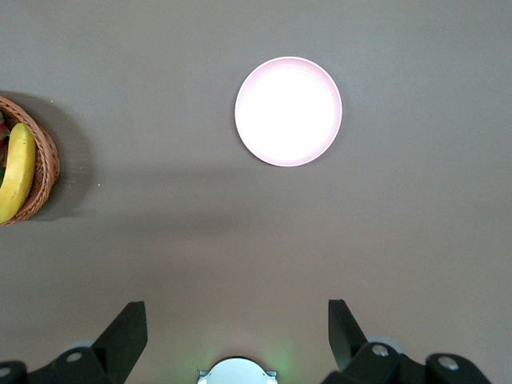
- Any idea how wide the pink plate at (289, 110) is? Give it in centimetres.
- Best guess: 19.4 cm.
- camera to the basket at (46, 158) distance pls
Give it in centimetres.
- The basket at (46, 158) sits about 53.9 cm away.
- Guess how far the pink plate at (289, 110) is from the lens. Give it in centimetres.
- Close to 57.5 cm.
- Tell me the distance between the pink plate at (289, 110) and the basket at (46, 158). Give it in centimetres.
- Straight line: 44.1 cm.
